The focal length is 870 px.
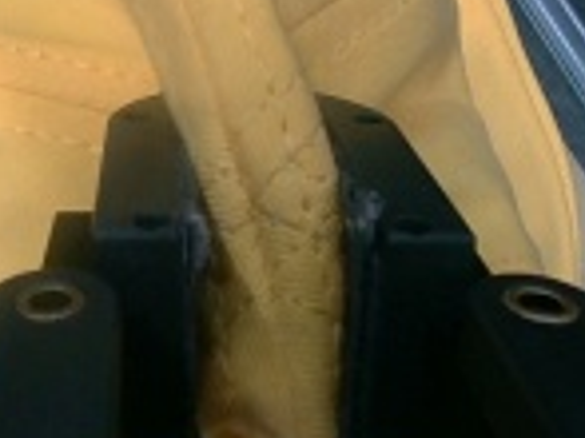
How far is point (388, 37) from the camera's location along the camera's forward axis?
154mm

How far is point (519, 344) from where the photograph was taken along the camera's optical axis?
0.072m

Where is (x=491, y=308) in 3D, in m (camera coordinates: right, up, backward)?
(0.016, -0.007, -0.076)

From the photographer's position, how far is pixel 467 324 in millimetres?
77

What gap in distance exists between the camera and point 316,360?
0.092 meters

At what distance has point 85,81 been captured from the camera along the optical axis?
0.374ft

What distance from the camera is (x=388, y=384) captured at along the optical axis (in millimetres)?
86

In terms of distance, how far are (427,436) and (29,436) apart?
0.044 meters

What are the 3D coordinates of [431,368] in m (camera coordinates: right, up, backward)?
(0.012, -0.014, -0.085)

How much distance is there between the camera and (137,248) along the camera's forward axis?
0.076 metres

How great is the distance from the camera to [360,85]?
15.2cm

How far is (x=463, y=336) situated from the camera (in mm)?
78

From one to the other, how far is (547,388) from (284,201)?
0.107 feet

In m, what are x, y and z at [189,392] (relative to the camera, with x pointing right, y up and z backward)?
(-0.010, -0.016, -0.083)

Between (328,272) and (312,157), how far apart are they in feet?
0.039

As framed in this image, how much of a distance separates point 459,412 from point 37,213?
5.7 cm
